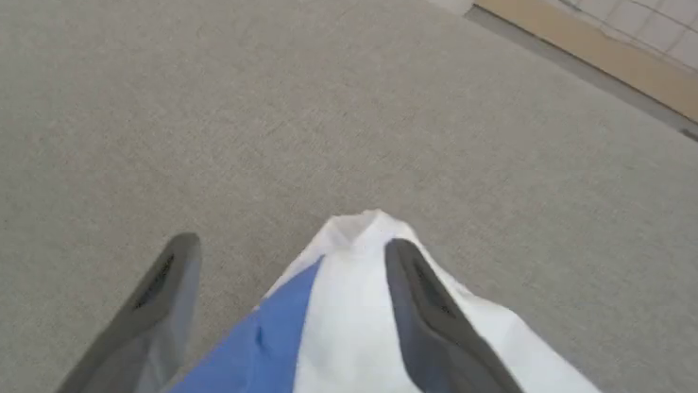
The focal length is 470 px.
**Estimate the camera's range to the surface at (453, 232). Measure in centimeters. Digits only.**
25.9

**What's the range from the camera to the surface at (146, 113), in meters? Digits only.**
0.284

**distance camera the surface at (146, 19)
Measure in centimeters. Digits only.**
33.1

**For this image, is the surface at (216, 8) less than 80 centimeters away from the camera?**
yes

